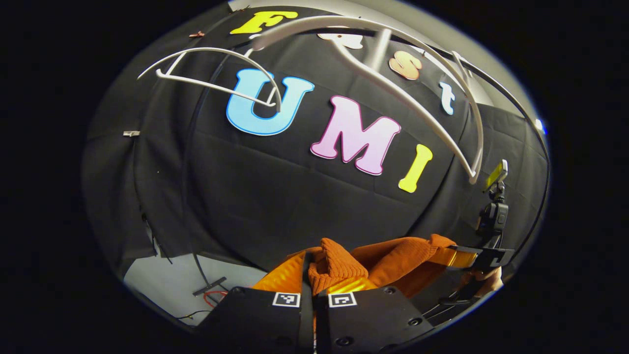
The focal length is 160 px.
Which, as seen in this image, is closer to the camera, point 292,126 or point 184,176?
point 184,176

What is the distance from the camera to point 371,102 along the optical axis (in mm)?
568

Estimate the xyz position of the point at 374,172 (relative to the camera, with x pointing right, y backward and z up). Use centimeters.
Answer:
(27.9, -68.8, 3.6)

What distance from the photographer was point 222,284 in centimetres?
66.2

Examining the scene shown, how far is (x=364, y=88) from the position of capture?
0.542m

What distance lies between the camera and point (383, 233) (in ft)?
2.799

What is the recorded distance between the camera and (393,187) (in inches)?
29.10

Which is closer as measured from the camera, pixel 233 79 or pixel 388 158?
pixel 233 79

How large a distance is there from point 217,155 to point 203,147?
0.288 feet

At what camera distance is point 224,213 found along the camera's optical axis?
0.661 meters

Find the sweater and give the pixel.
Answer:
(393, 255)

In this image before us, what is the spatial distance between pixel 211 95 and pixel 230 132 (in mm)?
226

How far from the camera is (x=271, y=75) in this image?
470 mm

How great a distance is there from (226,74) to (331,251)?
74.7 cm

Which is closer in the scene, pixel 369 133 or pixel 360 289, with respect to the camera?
pixel 360 289

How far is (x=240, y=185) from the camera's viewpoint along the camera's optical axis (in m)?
0.614

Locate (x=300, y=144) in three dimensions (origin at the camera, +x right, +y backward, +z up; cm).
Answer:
(-4.9, -59.0, 15.1)

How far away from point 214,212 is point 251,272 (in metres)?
0.577
